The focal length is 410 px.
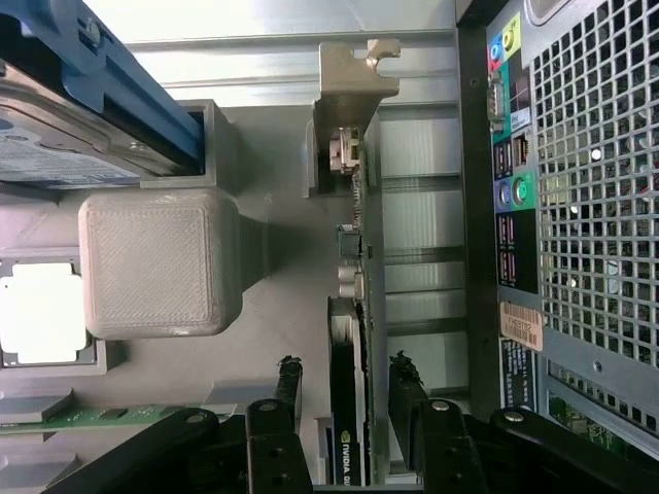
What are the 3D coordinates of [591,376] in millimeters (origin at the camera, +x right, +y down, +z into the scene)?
(92, 44, 141)

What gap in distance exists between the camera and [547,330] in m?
0.17

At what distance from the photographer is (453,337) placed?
226 millimetres

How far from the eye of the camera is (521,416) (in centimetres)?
9.9

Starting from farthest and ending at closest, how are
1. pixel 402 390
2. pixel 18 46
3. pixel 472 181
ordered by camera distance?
pixel 472 181 → pixel 402 390 → pixel 18 46

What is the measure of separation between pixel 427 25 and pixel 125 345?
238 mm

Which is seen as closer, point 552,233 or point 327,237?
point 552,233

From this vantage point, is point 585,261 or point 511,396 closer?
point 585,261

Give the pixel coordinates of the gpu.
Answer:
(370, 288)

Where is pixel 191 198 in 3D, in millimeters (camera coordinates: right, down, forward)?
(-26, -10, 77)

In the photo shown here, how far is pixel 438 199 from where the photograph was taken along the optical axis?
224 millimetres

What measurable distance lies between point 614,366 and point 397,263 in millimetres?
114

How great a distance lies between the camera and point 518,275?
18.8 centimetres

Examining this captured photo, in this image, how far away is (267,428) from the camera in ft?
0.30

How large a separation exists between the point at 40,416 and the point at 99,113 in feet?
0.54

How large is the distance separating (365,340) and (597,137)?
4.09 inches

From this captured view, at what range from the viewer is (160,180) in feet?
0.58

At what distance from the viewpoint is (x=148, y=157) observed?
146 mm
